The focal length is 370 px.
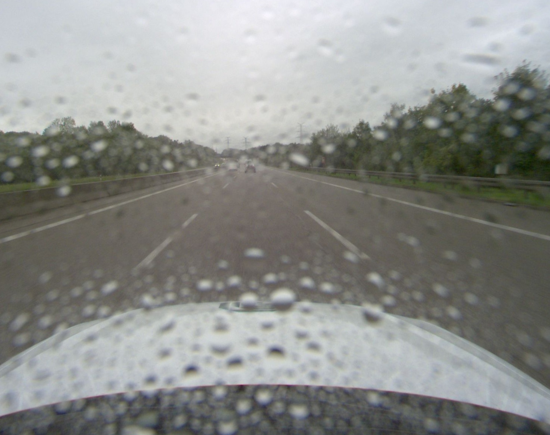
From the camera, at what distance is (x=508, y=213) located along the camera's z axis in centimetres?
1090

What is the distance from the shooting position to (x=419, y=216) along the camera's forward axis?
1062 centimetres

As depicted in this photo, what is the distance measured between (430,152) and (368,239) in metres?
22.6

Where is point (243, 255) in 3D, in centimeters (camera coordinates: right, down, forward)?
(-57, 61, 631)

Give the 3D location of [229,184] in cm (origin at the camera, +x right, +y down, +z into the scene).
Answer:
(-374, -269, 2899)

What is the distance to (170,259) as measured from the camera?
19.6 ft

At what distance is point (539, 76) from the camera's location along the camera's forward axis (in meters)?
21.9

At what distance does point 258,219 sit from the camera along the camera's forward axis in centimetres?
1032

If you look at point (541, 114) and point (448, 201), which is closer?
point (448, 201)

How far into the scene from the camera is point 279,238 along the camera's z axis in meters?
7.66

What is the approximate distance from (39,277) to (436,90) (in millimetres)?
30118

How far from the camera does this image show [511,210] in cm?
1165

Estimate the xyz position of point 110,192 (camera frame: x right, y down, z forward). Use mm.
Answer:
(-8856, -1308, 18853)

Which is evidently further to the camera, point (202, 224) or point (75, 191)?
point (75, 191)

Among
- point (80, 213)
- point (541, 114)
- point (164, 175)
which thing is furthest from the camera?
point (164, 175)

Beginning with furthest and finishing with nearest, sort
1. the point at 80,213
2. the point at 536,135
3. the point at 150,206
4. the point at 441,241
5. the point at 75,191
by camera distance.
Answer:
the point at 536,135
the point at 75,191
the point at 150,206
the point at 80,213
the point at 441,241

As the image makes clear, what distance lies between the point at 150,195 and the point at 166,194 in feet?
3.67

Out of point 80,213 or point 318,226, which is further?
point 80,213

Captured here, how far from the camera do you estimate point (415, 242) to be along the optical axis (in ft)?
23.8

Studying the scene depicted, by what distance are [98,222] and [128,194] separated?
10616 mm

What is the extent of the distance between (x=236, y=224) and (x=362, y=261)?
413 cm

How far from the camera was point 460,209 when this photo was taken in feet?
40.2

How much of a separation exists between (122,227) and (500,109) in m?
23.8
